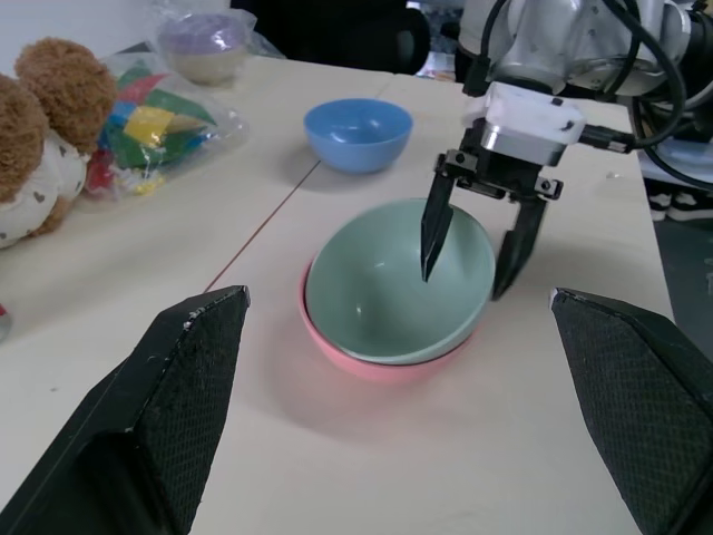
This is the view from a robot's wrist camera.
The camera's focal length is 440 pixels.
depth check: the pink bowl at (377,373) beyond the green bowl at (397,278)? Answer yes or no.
No
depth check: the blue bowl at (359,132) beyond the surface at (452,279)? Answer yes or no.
Yes
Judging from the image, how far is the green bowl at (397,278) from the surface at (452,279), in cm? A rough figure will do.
Approximately 4 cm.
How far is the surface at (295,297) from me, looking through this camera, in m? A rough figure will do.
0.35 m.
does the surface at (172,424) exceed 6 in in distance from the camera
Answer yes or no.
No
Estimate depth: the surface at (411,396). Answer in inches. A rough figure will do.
Estimated at 11 in.
